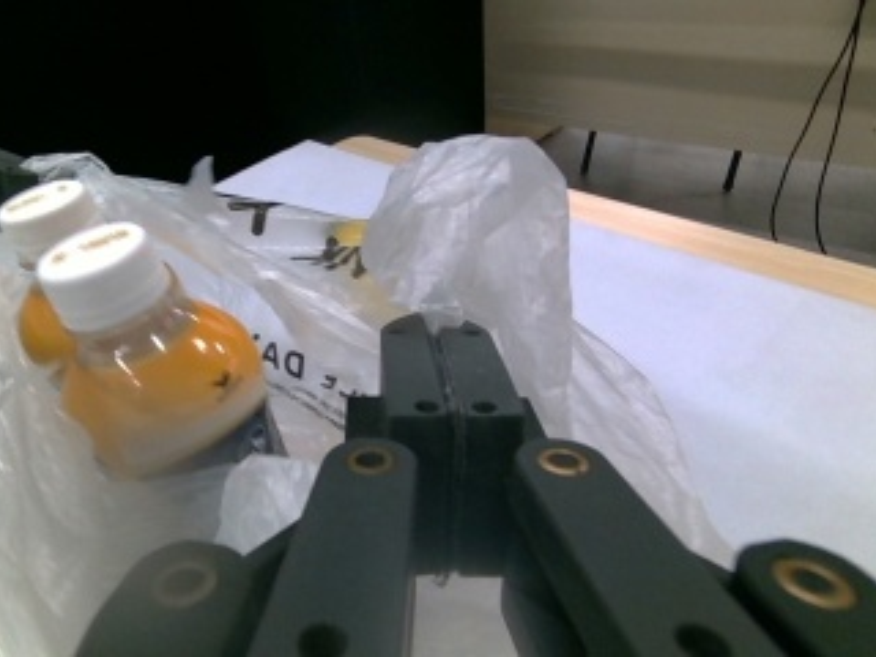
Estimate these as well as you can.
- the orange bottle located at 162,392 z-depth: 6.3 inches
- the orange bottle located at 162,392 width estimate: 2.0 inches
